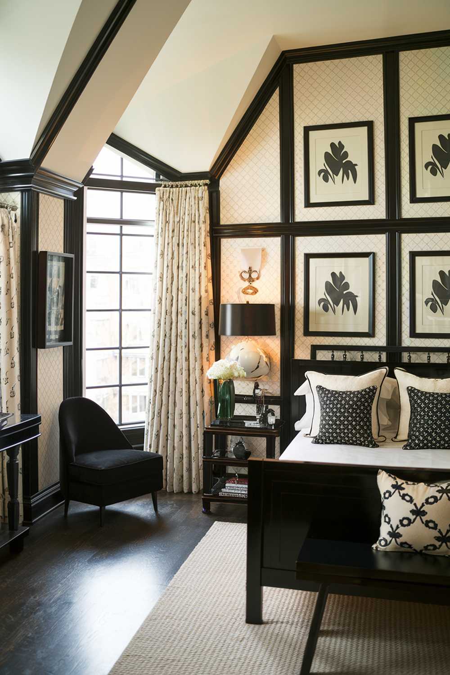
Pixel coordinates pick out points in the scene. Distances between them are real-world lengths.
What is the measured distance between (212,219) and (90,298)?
1293 mm

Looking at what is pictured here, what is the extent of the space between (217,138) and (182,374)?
2.03m

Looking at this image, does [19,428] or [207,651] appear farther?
[19,428]

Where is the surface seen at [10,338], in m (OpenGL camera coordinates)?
(-1.52, -0.01, -4.18)

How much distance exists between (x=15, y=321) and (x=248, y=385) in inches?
80.7

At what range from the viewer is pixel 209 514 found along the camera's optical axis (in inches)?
183

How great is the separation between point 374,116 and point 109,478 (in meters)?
3.58

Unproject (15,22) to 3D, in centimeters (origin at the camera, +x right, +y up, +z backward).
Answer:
(-120, 181, -339)

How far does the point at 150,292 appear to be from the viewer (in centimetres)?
556

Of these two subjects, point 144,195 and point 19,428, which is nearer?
point 19,428

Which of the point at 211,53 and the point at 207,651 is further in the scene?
the point at 211,53

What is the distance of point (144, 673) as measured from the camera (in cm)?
256

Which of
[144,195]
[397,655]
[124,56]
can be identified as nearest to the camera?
[397,655]

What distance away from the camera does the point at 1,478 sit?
4215mm

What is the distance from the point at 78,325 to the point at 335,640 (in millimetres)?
3217

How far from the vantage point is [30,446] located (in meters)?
4.34

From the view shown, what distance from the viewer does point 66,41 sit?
133 inches

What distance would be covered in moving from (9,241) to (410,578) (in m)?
3.32

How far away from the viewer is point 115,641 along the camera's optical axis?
9.27 feet

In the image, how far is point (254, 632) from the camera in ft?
9.59

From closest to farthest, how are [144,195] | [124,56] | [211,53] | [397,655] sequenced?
[397,655]
[124,56]
[211,53]
[144,195]

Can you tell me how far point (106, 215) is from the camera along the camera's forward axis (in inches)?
210

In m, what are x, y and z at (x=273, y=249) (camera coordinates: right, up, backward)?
(0.42, 0.77, -5.18)
